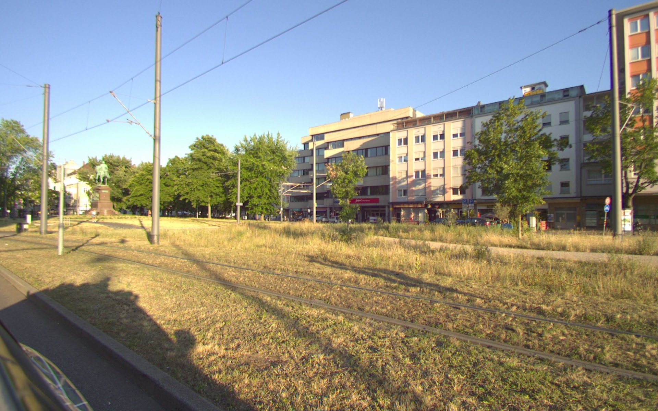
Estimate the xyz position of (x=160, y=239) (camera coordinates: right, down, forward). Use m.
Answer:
(-8.99, 1.89, 18.87)

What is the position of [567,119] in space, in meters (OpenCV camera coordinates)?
(31.49, -10.72, 44.28)

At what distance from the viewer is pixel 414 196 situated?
58184 millimetres

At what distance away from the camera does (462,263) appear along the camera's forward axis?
34.5ft

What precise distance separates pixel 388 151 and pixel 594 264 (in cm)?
6060

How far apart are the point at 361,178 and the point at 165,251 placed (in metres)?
9.74

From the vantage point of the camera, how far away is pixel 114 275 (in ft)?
26.3

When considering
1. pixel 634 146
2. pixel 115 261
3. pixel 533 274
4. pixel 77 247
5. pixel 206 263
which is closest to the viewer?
pixel 533 274

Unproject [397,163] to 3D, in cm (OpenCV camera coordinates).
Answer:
(1297, -699, 6064)

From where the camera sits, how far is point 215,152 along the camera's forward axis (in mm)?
67134

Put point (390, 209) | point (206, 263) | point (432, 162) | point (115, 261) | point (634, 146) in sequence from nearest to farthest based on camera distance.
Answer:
point (206, 263) < point (115, 261) < point (634, 146) < point (432, 162) < point (390, 209)

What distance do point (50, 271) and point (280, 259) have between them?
6.18 meters

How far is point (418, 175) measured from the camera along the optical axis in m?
57.7

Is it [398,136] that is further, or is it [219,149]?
[219,149]

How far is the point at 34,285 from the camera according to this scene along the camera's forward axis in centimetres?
658

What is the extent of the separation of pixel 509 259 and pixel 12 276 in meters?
13.6

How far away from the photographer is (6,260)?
1088cm

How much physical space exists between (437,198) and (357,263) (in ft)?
157

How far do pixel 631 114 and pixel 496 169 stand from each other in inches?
482

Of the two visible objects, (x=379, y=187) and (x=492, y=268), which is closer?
(x=492, y=268)

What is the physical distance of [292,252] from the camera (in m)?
14.0

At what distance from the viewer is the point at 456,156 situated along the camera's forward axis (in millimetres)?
56334

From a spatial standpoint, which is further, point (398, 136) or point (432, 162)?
point (398, 136)
